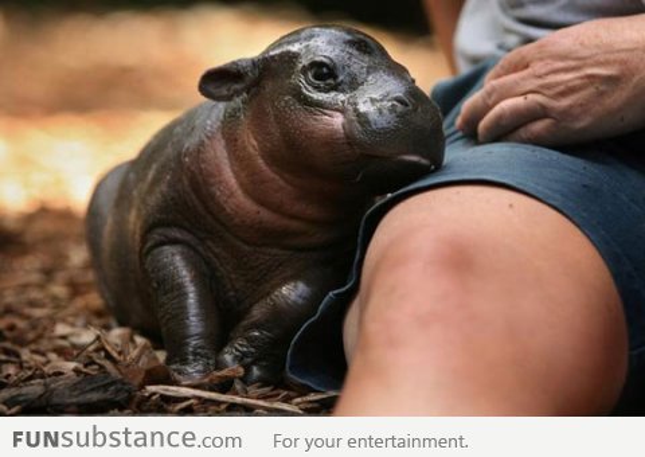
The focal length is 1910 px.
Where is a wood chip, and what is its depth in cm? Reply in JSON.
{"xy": [222, 398], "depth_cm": 102.8}
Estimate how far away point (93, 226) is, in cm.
133.1
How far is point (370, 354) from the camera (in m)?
0.882
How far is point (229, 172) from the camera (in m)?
1.112
